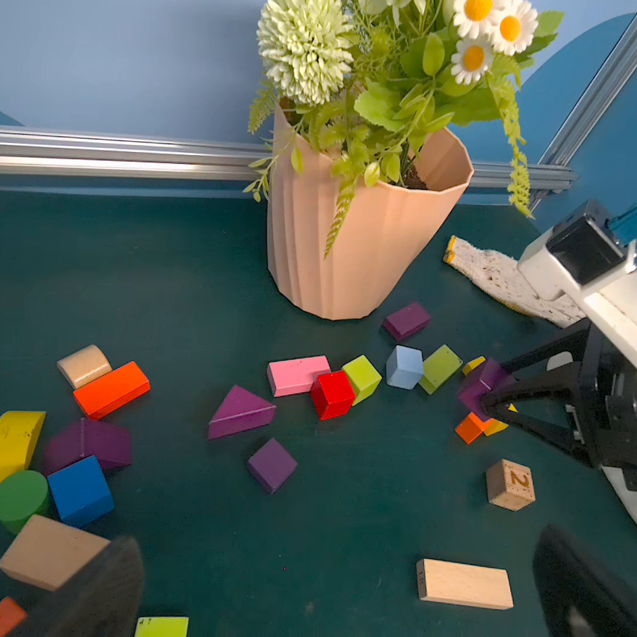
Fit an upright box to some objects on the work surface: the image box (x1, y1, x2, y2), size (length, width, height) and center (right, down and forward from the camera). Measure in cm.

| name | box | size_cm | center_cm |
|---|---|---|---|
| blue block | [48, 456, 114, 527] | [3.2, 2.9, 3.0] | [-15.8, 11.1, 27.5] |
| red cube | [311, 370, 355, 420] | [3.1, 3.0, 3.2] | [1.2, 6.9, 36.9] |
| blue block | [386, 346, 424, 389] | [3.2, 2.6, 3.1] | [8.7, 5.0, 41.3] |

